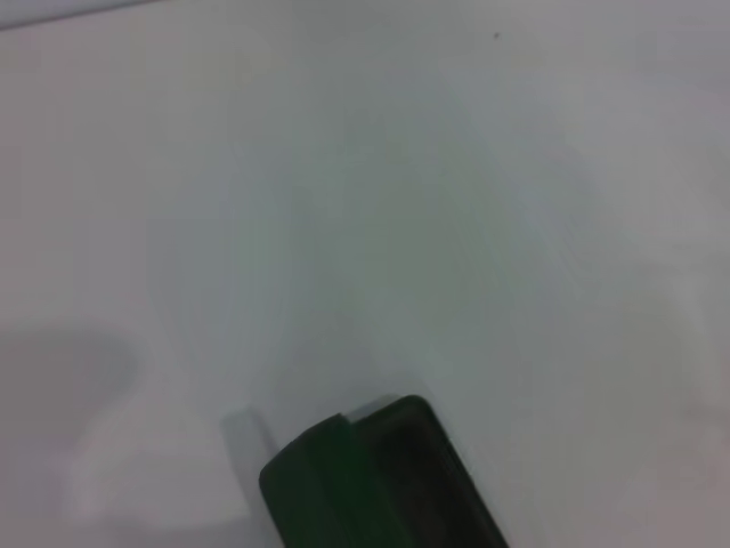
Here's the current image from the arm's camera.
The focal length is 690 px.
Please report the distance between the lens and the surface at (348, 79). Give it in centimetres.
Answer: 37.4
How far into the scene is the surface at (273, 377), counting from the camera (centimetres)?
Answer: 30.7
How far back from the lens is the surface at (207, 250) (centimetres)?
Answer: 32.3
What's the camera's distance to the surface at (540, 78) (centimetres)?
Answer: 39.9
How far away does the surface at (453, 61) sit from the point where this was shot (centimetres)?
Answer: 39.2
Camera-to-surface at (663, 57) range (centimetres)?
Answer: 42.1
